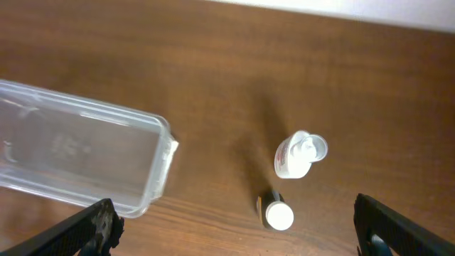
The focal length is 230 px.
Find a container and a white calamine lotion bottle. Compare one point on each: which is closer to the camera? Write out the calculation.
Container: at (87, 148), depth ≈ 40.0 cm
White calamine lotion bottle: at (302, 149), depth ≈ 26.9 cm
Compare the depths: 26.9 < 40.0
Closer to the camera: white calamine lotion bottle
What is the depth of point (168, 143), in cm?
37.1
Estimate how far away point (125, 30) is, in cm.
45.4
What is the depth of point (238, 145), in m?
0.40
